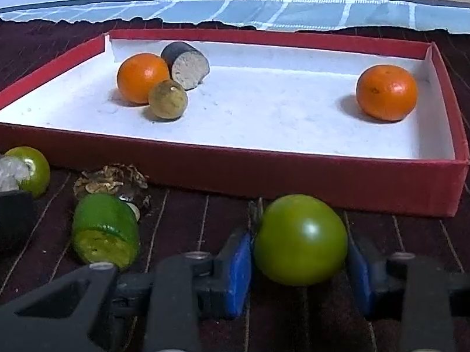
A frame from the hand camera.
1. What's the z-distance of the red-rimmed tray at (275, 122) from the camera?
about 30.1 centimetres
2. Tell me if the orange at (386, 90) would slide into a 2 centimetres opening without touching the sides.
no
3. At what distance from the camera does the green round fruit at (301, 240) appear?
about 12.9 centimetres
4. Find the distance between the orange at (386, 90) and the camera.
about 28.7 centimetres
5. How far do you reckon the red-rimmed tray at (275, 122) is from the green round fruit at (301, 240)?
about 17.7 centimetres
